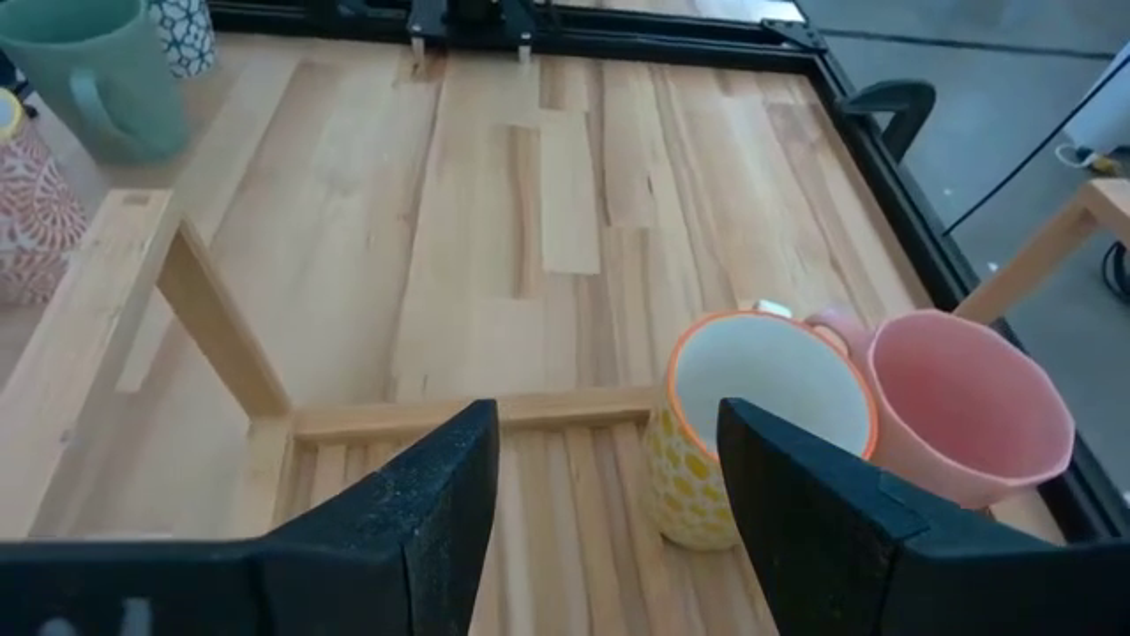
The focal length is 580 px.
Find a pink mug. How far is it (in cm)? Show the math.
Position in the image: (975, 417)
Edge pixels: (913, 311), (999, 499)
Size in pixels = √((999 − 913)² + (499 − 311)²) = 207 px
True size ≈ 9.1 cm
Depth = focal length × true size ÷ size in pixels = 580 × 9.1 ÷ 207 = 25.5 cm
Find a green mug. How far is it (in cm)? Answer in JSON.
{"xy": [112, 64], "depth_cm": 37.4}
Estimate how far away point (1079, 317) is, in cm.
169.5
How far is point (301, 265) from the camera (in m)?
0.390
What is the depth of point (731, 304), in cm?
40.9
